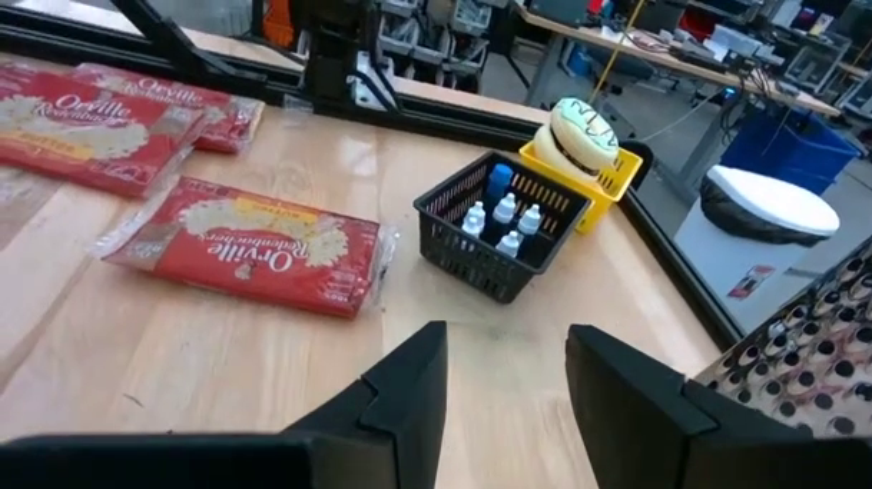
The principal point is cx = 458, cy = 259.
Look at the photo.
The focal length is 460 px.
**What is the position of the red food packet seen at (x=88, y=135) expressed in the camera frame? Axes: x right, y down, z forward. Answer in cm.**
(-29.3, -10.0, 36.1)

